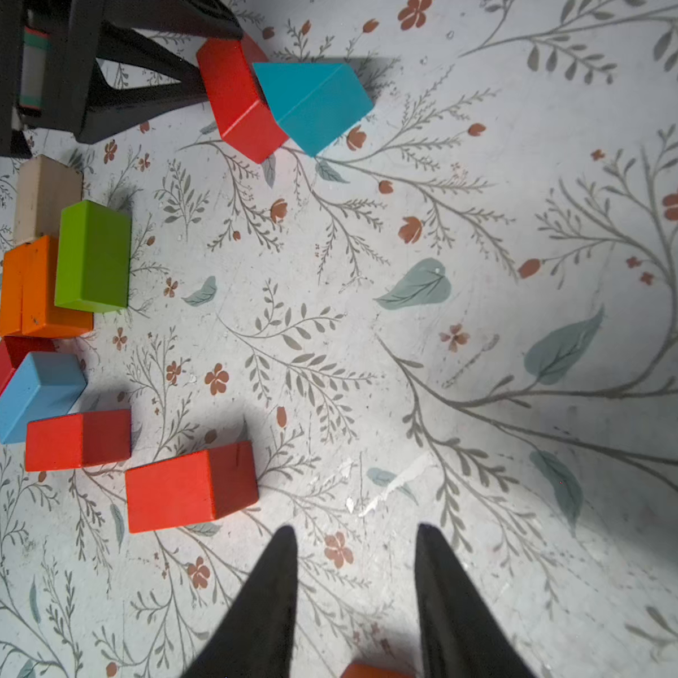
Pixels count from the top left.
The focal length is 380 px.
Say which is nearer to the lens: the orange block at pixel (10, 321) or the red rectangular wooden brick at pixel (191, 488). red rectangular wooden brick
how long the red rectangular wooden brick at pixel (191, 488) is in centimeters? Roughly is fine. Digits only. 6
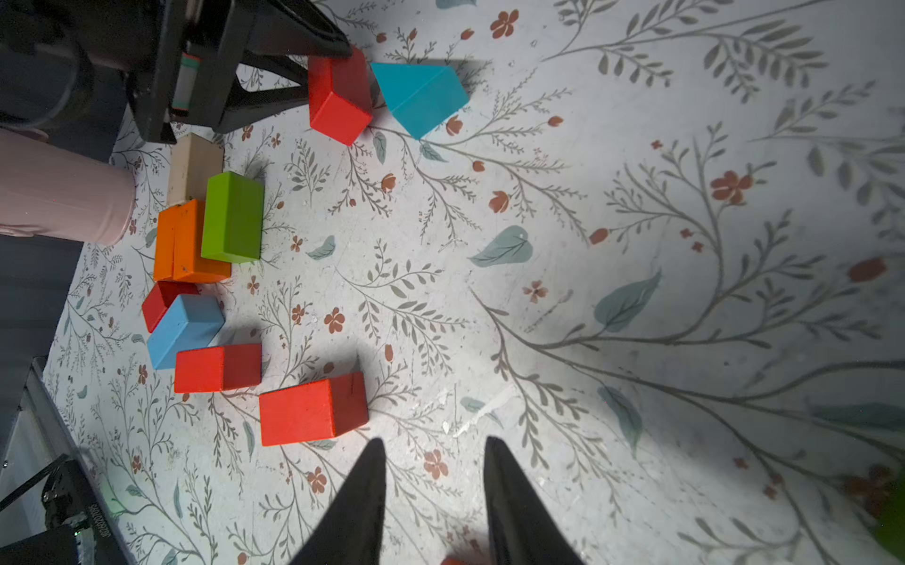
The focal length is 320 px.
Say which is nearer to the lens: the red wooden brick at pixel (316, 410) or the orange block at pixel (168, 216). red wooden brick
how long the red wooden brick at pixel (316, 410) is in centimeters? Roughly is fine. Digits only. 6
